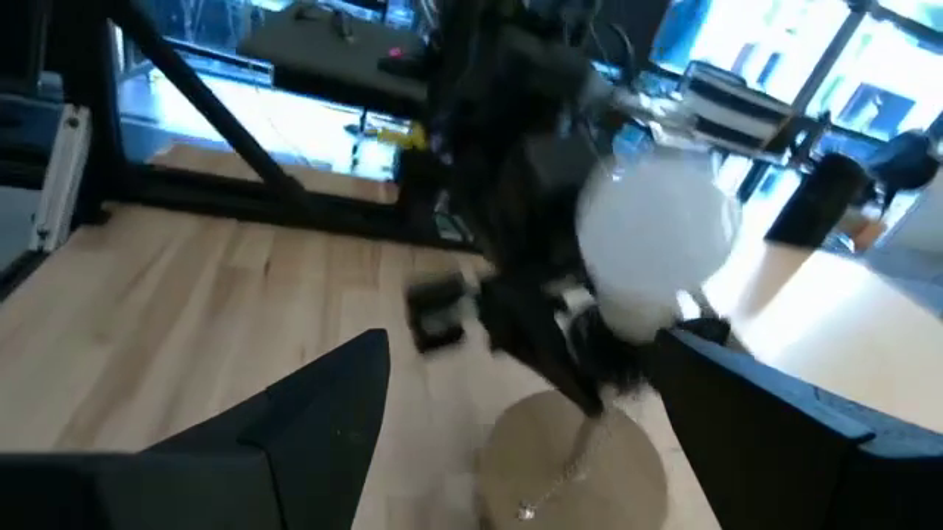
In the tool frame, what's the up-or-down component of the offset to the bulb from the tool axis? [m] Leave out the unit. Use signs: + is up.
+0.013
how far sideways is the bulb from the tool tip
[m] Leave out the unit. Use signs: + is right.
+0.051
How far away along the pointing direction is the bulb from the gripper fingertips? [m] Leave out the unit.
0.068
